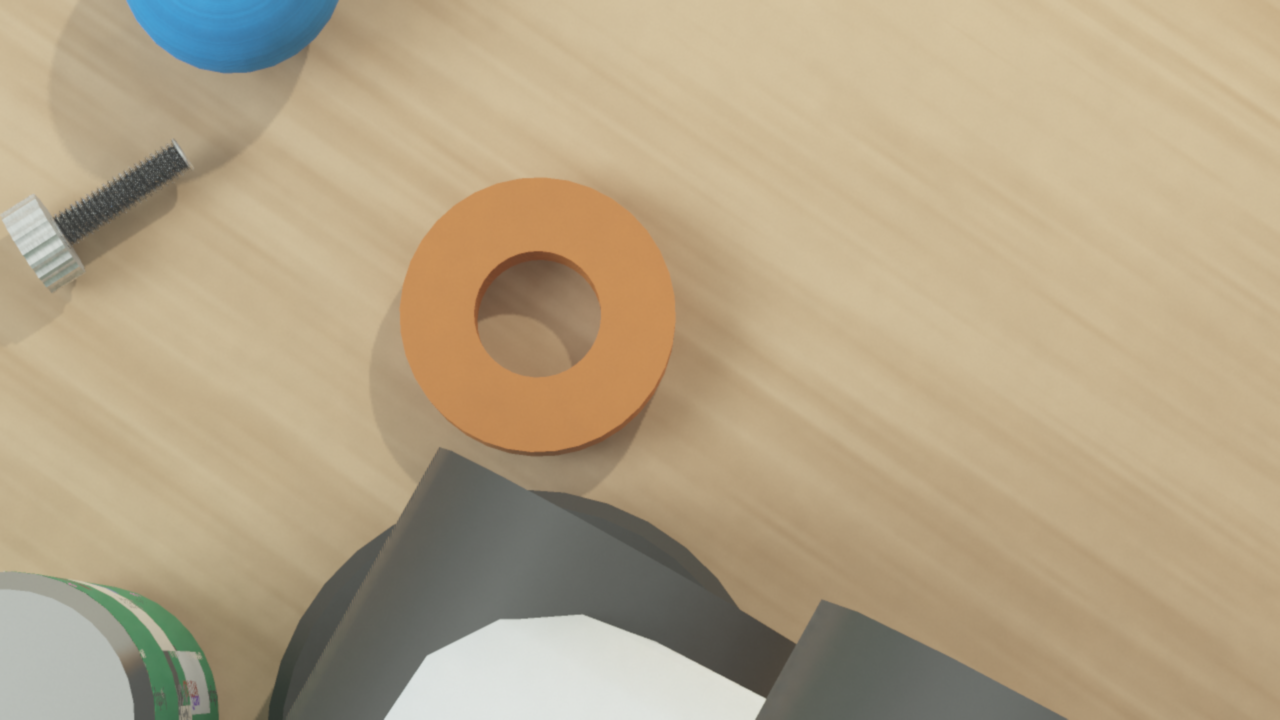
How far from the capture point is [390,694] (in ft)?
2.40

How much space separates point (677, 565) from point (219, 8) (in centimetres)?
17.6

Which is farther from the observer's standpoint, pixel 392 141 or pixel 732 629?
pixel 392 141

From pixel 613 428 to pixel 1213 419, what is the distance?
155 mm

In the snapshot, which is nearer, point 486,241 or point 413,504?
point 413,504

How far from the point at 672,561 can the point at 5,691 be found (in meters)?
0.17

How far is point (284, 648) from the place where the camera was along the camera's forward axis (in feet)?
2.86

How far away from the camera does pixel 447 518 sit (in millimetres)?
742

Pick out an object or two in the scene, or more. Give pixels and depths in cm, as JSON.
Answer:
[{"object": "bolt", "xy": [58, 233], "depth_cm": 86.4}]

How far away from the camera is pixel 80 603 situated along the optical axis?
752 millimetres

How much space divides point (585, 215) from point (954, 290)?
0.10 meters

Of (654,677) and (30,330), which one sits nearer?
(654,677)

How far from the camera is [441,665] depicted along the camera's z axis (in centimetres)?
71.5

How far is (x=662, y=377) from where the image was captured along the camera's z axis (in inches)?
34.51

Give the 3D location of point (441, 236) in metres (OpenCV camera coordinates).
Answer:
(-0.050, -0.031, 0.861)

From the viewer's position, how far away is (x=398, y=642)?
73.4 cm

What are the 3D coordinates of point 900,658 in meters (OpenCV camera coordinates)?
(0.036, 0.041, 0.466)

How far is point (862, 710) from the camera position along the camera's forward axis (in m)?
0.47
